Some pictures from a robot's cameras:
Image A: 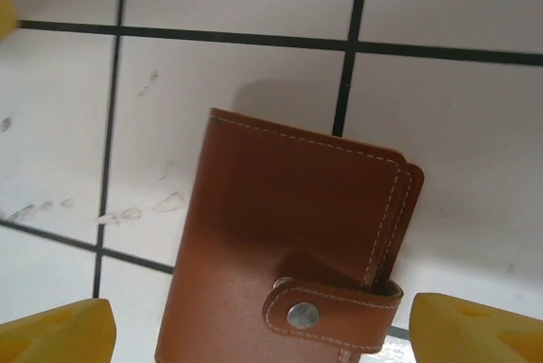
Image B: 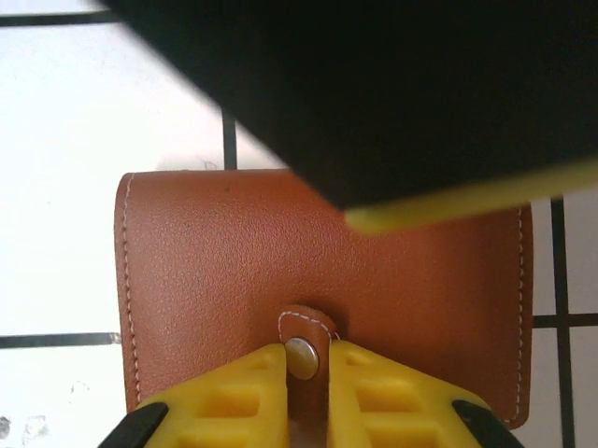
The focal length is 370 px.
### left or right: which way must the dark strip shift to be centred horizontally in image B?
right

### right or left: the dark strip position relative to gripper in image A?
right

